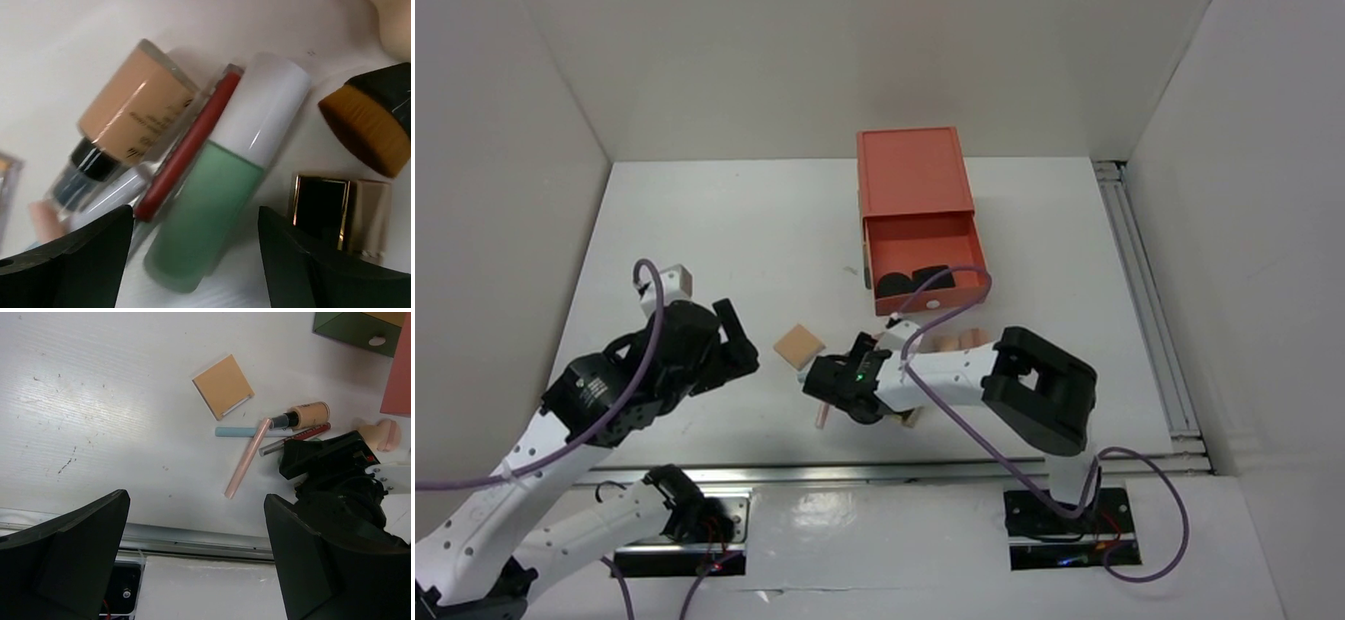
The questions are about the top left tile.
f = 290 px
Q: The red lip pencil at (188, 146) — how far ahead of the fingertips along the approach axis?
A: 1.1 inches
Q: Give the lateral move that would center the gripper on the gold-and-black lipstick at (337, 208).
A: Right 2.5 inches
Q: Which would be closer to the fingertips, the mint tube at (218, 212) or the brush at (385, 116)?
A: The mint tube
